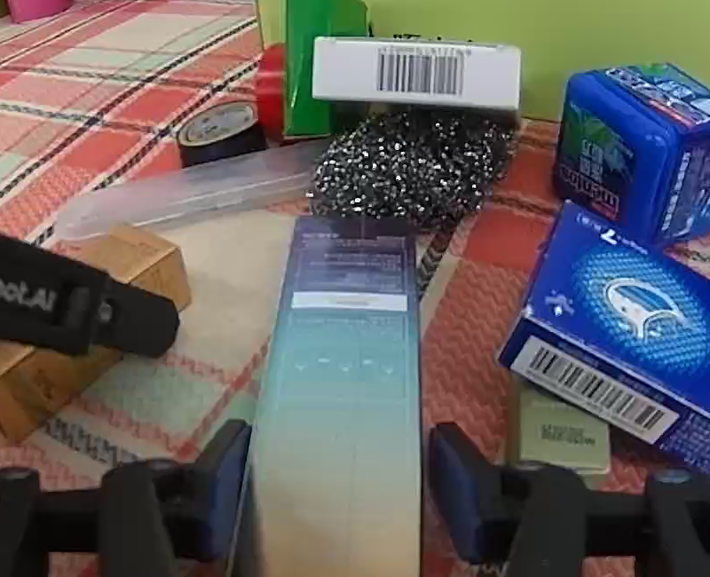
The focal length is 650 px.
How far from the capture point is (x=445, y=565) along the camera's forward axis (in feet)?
0.428

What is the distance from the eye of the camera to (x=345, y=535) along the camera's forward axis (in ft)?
0.373

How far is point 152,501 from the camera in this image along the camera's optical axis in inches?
3.22

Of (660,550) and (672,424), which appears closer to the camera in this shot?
(660,550)

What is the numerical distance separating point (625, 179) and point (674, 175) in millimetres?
18

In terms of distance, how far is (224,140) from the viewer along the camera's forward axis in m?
0.270

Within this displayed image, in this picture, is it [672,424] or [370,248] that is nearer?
[672,424]

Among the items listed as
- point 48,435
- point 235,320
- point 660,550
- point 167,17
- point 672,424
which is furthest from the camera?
point 167,17

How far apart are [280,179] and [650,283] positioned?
0.149 metres

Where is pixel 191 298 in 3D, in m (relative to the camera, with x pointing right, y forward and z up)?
(-0.055, 0.218, -0.004)

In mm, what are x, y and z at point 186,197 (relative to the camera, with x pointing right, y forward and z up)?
(-66, 251, 36)

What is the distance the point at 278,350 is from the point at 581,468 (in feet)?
0.245

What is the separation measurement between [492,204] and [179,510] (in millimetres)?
194

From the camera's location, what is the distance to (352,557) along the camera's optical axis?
110mm

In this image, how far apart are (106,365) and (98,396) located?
0.45 inches

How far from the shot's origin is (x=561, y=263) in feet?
0.519

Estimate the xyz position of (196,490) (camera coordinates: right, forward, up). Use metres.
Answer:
(-0.024, 0.094, -0.031)

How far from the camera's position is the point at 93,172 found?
0.291 m

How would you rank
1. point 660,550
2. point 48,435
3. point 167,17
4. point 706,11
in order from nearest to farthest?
point 660,550 → point 48,435 → point 706,11 → point 167,17

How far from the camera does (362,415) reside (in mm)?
135

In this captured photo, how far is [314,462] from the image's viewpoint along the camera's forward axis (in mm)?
126

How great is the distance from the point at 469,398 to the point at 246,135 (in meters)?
0.156
